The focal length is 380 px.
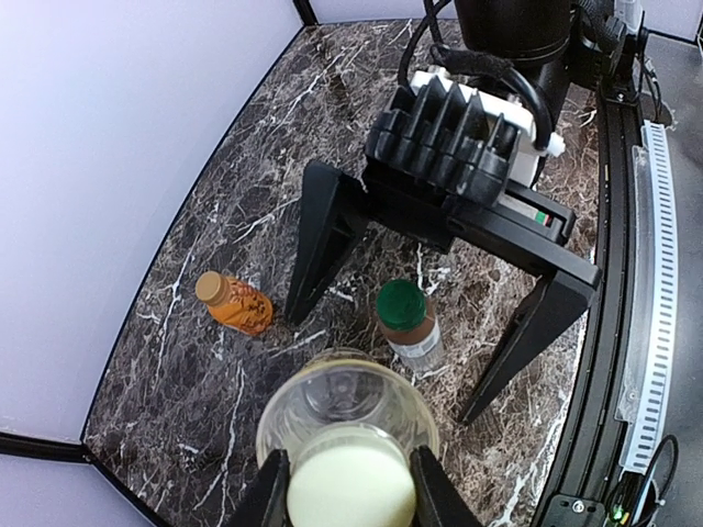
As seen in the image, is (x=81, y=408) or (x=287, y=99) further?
(x=287, y=99)

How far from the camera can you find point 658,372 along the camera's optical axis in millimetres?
322

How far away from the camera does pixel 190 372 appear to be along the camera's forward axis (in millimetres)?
526

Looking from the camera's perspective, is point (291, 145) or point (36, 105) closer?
point (36, 105)

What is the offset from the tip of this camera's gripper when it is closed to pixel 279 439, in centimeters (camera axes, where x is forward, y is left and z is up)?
(1.5, 2.2, 0.0)

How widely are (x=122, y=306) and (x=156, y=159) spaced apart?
28.7cm

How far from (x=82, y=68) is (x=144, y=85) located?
0.424 feet

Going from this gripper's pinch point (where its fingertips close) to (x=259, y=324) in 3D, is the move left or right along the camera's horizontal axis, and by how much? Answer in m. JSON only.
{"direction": "left", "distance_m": 0.115}

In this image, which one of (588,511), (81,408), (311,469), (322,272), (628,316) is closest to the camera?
(311,469)

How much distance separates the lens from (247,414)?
47.1cm

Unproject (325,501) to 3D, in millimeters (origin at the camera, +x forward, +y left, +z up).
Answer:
(71, 4, -52)

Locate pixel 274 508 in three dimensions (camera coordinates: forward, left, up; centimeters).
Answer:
(6.7, 1.4, -5.1)

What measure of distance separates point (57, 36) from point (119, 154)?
9.42 inches

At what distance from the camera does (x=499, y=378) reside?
0.14 meters

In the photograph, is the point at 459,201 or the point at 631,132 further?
the point at 631,132

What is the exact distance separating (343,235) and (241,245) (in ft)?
1.41

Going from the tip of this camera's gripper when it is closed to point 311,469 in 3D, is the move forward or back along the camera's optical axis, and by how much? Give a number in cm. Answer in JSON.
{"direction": "back", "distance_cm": 1.9}

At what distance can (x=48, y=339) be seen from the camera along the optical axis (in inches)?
19.60

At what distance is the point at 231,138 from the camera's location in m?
0.74

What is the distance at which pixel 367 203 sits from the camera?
8.01 inches

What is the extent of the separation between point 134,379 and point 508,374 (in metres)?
0.61

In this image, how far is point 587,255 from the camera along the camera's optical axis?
0.41 meters

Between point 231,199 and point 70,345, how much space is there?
40.0 cm

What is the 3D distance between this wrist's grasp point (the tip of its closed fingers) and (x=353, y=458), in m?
0.02

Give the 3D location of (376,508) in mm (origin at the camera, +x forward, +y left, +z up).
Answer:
(70, -7, -53)

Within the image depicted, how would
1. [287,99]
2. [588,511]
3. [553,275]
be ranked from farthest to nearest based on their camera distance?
[287,99] > [588,511] > [553,275]

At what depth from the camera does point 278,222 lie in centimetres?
59.3
